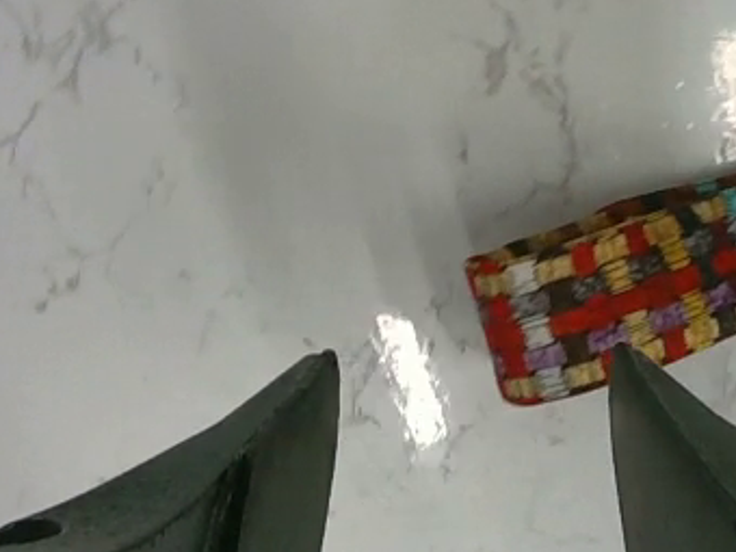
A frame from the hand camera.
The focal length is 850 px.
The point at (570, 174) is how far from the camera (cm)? 21
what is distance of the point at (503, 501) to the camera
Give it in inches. 9
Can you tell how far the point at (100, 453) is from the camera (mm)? 238
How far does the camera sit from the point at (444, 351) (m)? 0.23
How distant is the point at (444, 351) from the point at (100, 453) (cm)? 10
